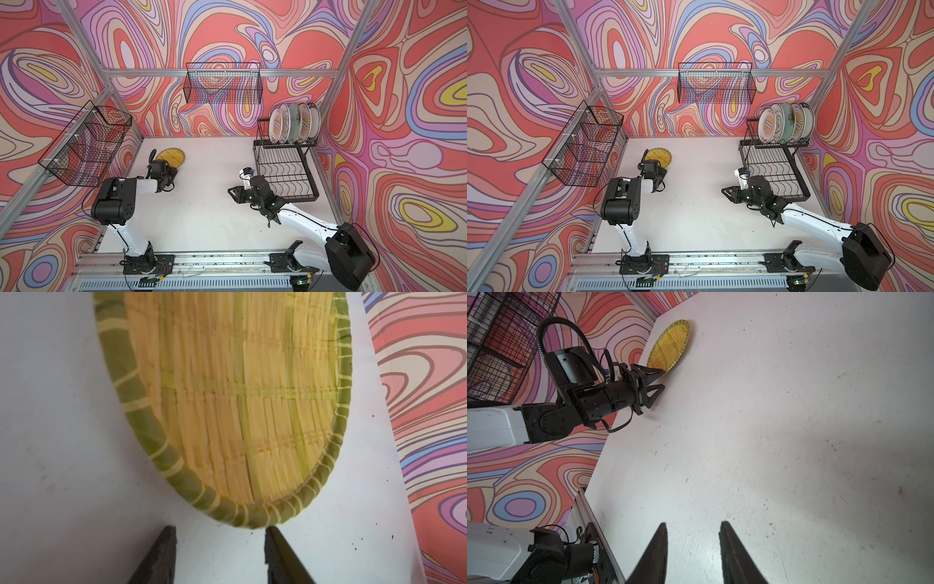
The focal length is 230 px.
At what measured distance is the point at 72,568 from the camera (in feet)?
0.248

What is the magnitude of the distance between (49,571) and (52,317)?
2.88 inches

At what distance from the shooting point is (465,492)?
422mm

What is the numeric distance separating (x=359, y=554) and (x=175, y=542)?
24.8 centimetres

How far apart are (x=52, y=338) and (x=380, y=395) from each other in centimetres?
36.0

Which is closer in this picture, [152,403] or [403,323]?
[152,403]

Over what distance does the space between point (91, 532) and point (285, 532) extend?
0.123 metres

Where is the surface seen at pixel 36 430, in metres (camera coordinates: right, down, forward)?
(-0.059, -0.002, 0.065)

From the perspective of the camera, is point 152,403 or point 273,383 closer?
point 152,403

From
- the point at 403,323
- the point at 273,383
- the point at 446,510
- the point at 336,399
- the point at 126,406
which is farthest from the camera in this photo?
the point at 446,510

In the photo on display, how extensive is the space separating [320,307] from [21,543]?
0.188 meters

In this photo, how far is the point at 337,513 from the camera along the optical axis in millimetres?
226

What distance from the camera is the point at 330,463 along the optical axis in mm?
154

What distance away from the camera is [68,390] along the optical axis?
6.9 cm

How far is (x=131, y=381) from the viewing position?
61 millimetres

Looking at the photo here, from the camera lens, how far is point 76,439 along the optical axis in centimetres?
7.3

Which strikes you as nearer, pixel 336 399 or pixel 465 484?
pixel 336 399

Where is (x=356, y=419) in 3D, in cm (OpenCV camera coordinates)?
(13.1, -2.0, 25.3)

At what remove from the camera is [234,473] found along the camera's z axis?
0.103 meters

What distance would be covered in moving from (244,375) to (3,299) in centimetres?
9.1

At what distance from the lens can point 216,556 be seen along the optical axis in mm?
120

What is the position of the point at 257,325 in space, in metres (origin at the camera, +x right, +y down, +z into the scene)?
(0.013, -0.057, 0.119)

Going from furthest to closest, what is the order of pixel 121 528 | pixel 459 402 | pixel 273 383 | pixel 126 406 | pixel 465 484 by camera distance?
pixel 465 484 > pixel 459 402 > pixel 273 383 > pixel 121 528 > pixel 126 406
